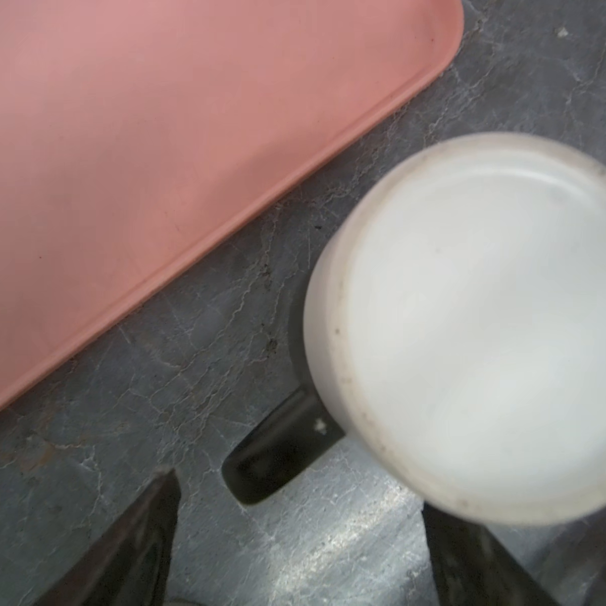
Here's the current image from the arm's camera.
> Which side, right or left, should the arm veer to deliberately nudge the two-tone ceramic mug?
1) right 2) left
1
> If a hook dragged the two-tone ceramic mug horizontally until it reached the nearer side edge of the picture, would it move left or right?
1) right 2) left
1
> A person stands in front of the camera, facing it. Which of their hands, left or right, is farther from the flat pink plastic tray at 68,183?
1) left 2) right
1
